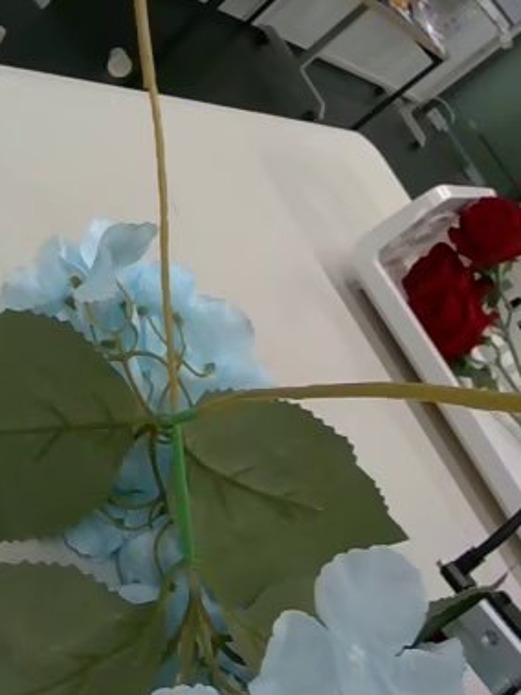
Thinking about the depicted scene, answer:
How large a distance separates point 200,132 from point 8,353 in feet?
1.27

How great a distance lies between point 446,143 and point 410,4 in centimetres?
281.2

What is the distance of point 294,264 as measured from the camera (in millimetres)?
613

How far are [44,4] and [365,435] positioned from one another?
1.89 meters

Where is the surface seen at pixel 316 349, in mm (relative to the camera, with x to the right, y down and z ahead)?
(43, 1, 565)

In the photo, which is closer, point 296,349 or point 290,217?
point 296,349

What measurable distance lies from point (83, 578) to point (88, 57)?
2050 millimetres

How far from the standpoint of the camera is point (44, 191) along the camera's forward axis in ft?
1.32

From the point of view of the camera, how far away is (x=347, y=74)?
428.2 cm

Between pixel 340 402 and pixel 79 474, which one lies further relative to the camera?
pixel 340 402

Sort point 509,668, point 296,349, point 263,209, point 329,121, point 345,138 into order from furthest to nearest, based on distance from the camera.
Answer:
point 329,121
point 345,138
point 263,209
point 296,349
point 509,668

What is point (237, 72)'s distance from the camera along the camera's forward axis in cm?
292.0

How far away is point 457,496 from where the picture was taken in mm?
628

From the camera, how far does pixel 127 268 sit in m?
0.30

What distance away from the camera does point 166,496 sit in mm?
276

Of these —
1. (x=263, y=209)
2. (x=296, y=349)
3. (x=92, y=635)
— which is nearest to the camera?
(x=92, y=635)

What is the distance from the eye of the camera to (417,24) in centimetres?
260.7

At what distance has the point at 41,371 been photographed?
27.3 cm

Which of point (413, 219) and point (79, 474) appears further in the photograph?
point (413, 219)

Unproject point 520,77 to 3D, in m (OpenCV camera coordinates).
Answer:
(1.884, -1.965, 5.168)

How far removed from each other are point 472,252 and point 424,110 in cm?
499.0

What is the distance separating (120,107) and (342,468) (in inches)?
13.64

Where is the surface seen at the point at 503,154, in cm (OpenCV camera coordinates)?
(180.1, -143.7, 533.3)
